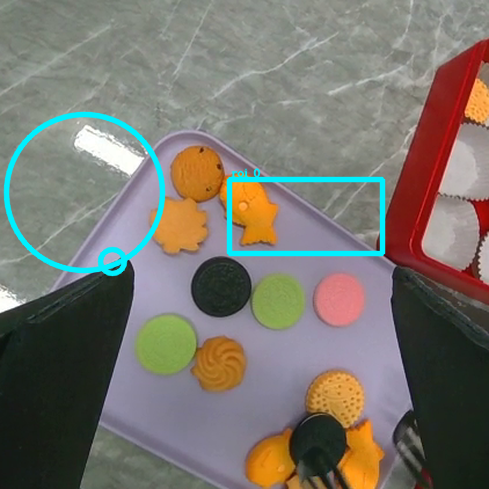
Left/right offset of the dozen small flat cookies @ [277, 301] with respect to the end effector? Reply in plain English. 4 mm right or so.
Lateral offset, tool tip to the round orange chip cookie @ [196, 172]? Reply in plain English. 60 mm left to line up with the round orange chip cookie @ [196, 172].
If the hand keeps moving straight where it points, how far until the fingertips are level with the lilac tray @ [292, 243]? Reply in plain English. 142 mm or so.
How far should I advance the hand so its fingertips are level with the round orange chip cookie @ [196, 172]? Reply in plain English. Something like 169 mm.
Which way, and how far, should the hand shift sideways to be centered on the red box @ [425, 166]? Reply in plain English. For the red box @ [425, 166]: 124 mm right.
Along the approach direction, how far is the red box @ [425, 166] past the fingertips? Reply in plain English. 192 mm or so.
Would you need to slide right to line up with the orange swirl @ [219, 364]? no
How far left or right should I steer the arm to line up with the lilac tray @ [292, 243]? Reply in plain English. Best guess: 15 mm right.
